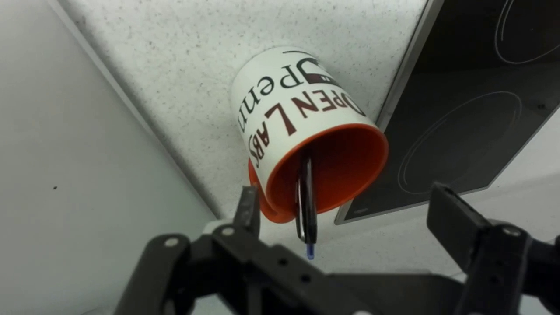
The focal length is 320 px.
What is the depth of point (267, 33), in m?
0.228
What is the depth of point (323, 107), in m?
0.186
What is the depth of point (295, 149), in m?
0.174
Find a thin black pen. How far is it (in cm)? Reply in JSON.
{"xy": [307, 201], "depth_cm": 21.6}
